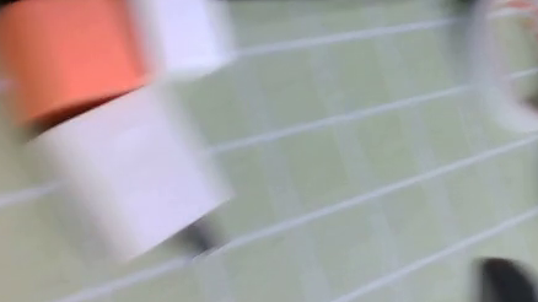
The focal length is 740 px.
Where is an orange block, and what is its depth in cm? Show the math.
Position in the image: (64, 47)
Edge pixels: (6, 73), (131, 31)
Span in pixels = √((131 - 6)² + (73 - 31)²) = 132 px
Actual span ≈ 4.4 cm
Depth = focal length · actual span / span in pixels = 740 · 4.4 / 132 = 24.7 cm
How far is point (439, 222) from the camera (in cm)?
37.8
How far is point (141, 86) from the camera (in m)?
0.264
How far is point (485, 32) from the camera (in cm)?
41.7
